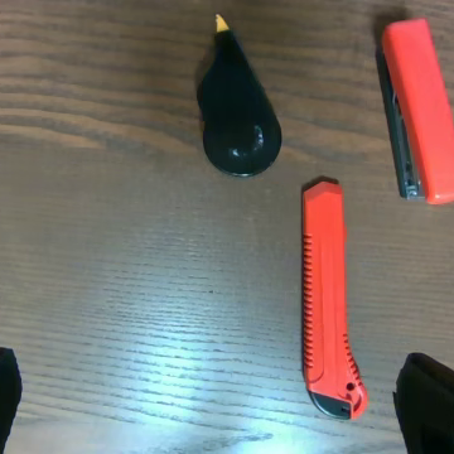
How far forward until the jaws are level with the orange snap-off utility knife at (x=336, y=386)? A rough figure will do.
approx. 11 centimetres
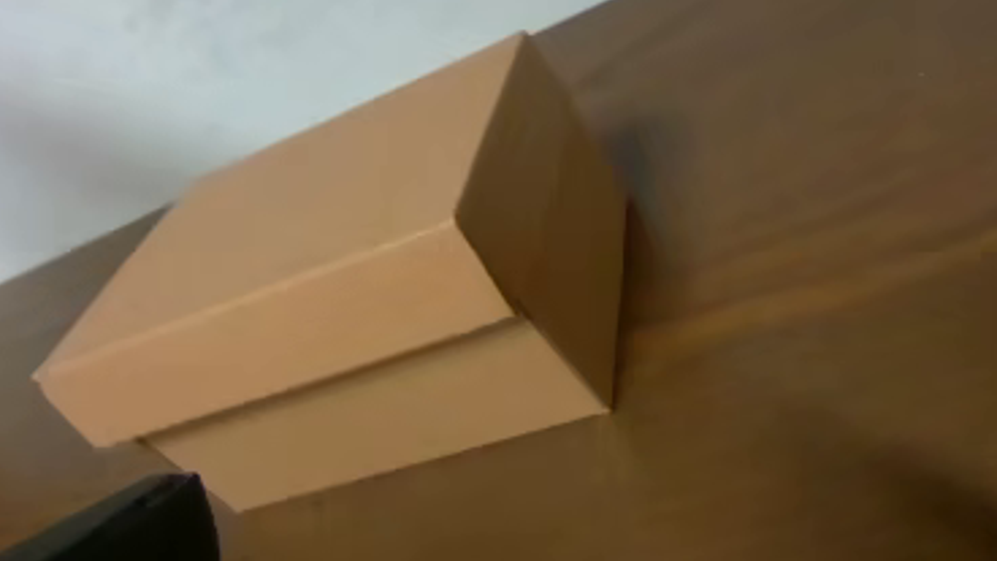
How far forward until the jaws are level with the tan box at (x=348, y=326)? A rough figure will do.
approx. 18 centimetres
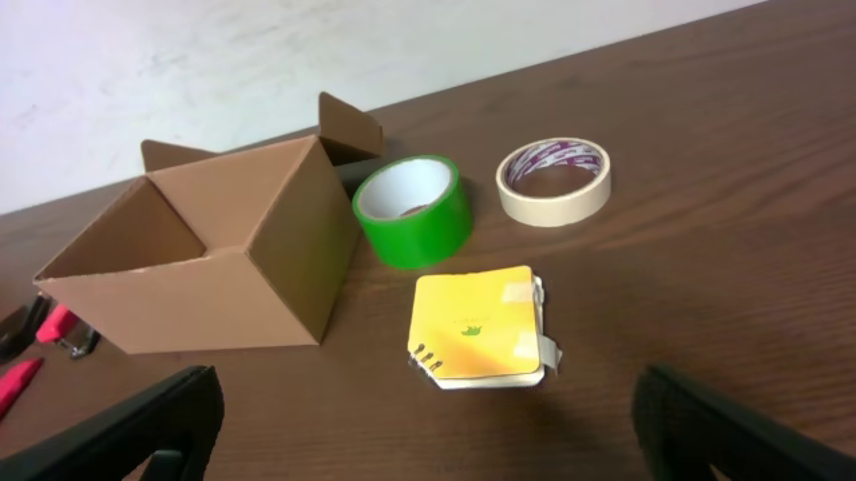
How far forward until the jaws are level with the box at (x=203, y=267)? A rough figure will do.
approx. 16 centimetres
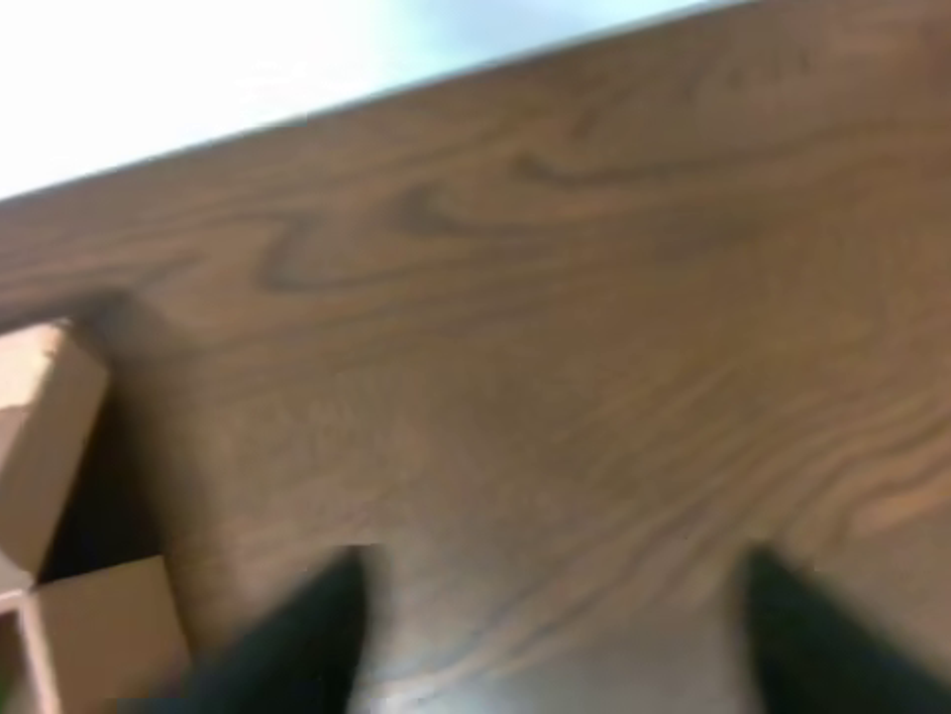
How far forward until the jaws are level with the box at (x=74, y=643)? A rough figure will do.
approx. 13 centimetres
